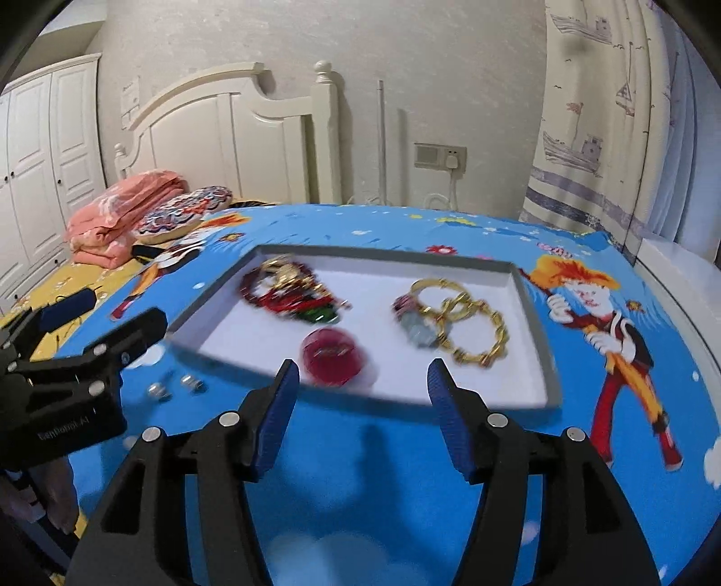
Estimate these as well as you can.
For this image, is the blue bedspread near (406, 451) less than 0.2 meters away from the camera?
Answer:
yes
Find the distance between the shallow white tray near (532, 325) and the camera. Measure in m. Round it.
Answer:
about 0.19 meters
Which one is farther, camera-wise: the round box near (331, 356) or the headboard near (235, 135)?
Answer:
the headboard
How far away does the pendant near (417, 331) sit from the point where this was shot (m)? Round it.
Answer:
about 0.21 meters
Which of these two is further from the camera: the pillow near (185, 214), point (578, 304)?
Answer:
the pillow near (185, 214)
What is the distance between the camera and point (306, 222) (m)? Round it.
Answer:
about 0.44 meters
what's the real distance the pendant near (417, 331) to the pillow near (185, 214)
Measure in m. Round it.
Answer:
about 0.80 meters
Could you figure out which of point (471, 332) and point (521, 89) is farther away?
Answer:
point (521, 89)
